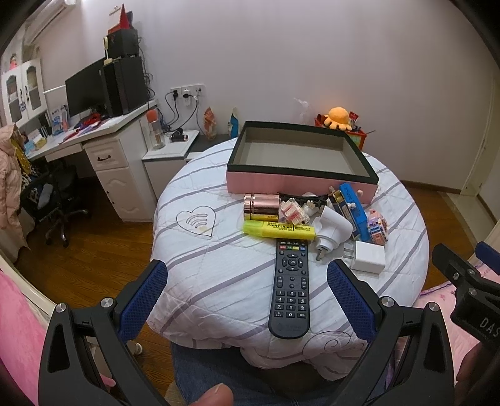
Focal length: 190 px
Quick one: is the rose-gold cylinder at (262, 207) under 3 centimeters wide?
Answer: no
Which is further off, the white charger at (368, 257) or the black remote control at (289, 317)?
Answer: It would be the white charger.
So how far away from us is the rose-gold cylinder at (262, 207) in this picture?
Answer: 27.8 centimeters or so.
